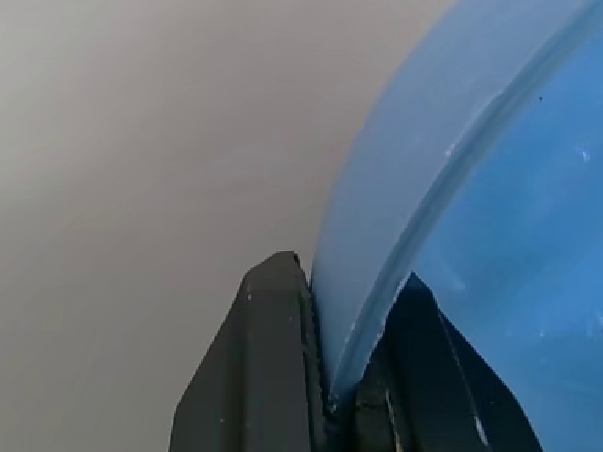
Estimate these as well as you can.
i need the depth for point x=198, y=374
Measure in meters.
0.068m
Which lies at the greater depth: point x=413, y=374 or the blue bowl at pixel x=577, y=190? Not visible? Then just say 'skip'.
the blue bowl at pixel x=577, y=190
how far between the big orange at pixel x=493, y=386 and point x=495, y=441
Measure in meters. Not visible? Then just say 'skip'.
skip
